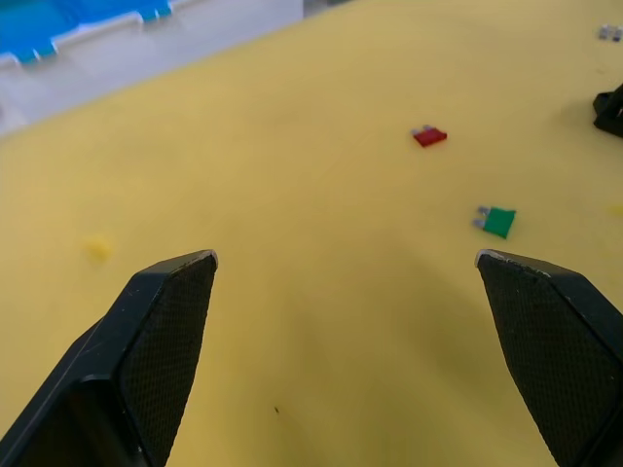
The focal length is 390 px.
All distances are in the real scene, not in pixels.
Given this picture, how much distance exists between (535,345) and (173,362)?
0.233 feet

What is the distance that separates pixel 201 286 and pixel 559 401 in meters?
0.077

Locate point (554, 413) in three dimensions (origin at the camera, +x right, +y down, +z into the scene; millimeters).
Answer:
(46, 34, 70)

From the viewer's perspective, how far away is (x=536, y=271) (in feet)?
0.253

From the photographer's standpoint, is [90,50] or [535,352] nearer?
[535,352]

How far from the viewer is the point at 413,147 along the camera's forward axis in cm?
25.8

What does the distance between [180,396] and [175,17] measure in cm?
39.8

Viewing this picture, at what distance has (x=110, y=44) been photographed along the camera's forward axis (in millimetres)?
347

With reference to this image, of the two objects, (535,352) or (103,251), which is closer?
(535,352)

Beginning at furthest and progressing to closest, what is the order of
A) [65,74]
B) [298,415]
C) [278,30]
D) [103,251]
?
[278,30] → [65,74] → [103,251] → [298,415]

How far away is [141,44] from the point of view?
0.362 meters

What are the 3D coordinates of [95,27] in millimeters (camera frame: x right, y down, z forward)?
(-186, -178, 333)

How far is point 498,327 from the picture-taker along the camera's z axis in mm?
92

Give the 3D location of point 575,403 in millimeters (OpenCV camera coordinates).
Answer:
(46, 30, 65)

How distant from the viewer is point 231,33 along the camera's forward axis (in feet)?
1.362

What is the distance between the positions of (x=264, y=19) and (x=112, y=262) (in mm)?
343

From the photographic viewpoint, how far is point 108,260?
22.3 centimetres

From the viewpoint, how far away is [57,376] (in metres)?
0.056

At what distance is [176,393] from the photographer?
0.073 m

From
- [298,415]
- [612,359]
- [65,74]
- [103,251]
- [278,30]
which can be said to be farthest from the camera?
[278,30]

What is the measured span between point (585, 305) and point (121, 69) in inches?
15.98

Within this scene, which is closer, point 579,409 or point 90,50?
point 579,409
